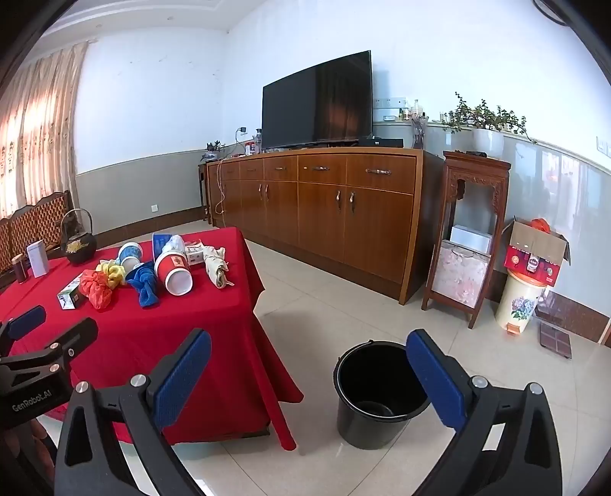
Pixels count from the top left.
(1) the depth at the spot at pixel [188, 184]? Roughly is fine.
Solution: Somewhere near 2.7 m.
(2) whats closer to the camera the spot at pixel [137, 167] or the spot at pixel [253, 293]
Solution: Closer: the spot at pixel [253, 293]
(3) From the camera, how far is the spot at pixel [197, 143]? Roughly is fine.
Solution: It's 2.6 m away.
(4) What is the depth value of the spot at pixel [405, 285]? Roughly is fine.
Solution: The camera is 1.1 m from the spot at pixel [405, 285].
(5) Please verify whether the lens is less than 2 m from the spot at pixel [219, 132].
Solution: No
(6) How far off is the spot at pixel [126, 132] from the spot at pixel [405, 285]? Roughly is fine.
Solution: The distance is about 3.2 m.
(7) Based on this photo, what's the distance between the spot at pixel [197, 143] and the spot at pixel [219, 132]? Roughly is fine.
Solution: roughly 0.4 m
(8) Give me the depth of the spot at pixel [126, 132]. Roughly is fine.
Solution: I'd say 1.8 m.
